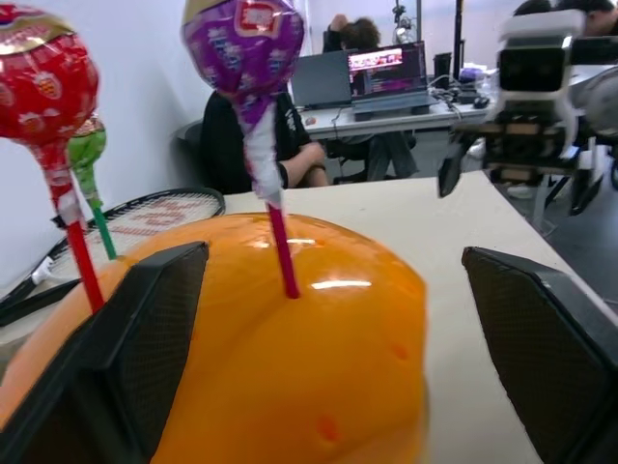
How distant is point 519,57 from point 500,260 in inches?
9.44

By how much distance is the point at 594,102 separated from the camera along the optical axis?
0.976 ft

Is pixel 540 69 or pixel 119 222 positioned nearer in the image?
pixel 540 69

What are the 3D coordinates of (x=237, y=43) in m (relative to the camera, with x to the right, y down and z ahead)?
(-0.019, -0.052, 0.105)

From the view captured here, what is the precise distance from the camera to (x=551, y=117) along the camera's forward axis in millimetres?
278

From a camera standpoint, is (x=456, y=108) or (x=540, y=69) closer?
(x=540, y=69)

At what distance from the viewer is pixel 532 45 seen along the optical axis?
0.26 m

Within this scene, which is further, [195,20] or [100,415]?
[195,20]

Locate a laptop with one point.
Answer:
(390, 72)

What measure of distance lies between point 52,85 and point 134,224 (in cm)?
63.5

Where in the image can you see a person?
(224, 147)

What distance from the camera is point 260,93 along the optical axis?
0.368ft

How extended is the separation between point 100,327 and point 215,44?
8.1 centimetres

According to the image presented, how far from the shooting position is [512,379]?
7.9 cm

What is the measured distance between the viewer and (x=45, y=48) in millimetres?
119

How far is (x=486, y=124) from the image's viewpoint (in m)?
0.30

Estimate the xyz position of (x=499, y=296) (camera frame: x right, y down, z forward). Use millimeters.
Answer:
(43, 14, 85)

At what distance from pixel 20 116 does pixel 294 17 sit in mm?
91

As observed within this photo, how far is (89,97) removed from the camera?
129 millimetres
